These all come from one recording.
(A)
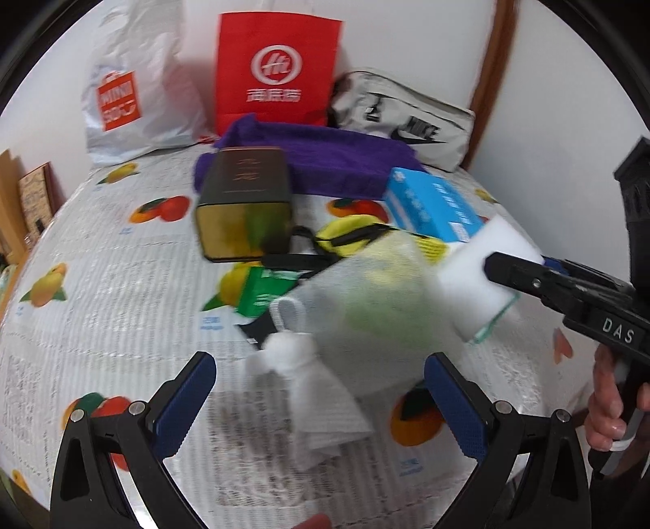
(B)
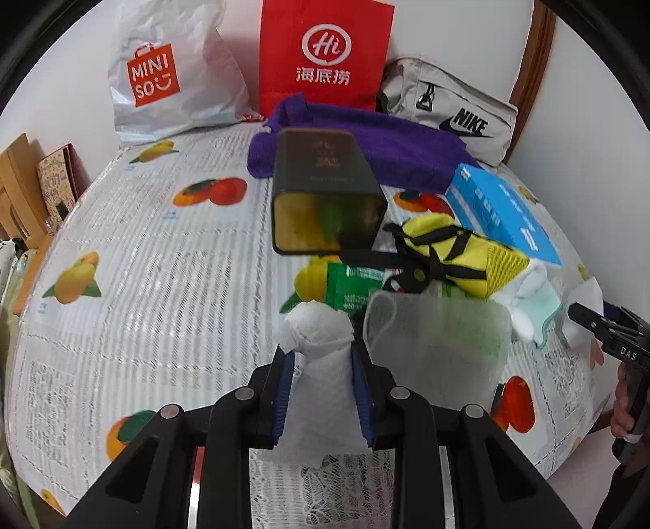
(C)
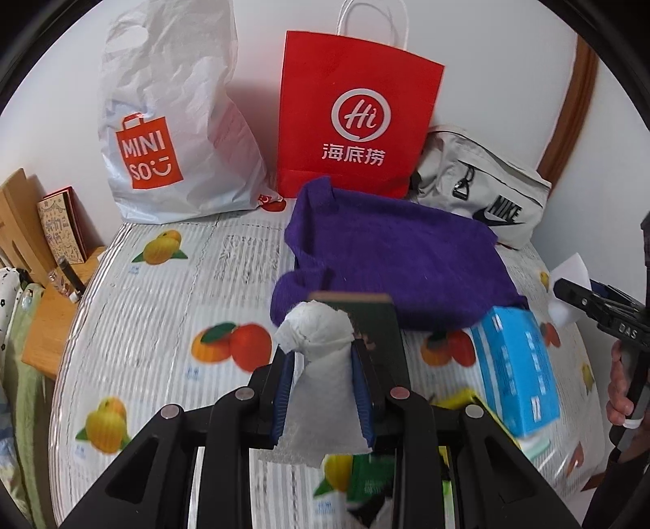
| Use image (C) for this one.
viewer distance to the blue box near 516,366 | 19 cm. |
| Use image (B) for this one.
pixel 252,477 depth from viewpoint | 10 cm. |
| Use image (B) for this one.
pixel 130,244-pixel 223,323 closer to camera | Pixel 223,323. |
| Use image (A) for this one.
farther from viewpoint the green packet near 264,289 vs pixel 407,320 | The green packet near 264,289. |
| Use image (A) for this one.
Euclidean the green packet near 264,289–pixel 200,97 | 44 cm. |
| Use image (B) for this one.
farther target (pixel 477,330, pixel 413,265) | Pixel 413,265. |
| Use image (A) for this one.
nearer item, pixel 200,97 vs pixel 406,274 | Pixel 406,274. |
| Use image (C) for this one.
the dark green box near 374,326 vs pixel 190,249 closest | The dark green box near 374,326. |
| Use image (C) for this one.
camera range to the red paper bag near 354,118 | 29 cm. |
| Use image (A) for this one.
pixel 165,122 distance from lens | 29 cm. |
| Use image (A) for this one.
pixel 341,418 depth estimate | 13 cm. |
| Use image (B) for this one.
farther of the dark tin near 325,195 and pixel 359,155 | Pixel 359,155. |
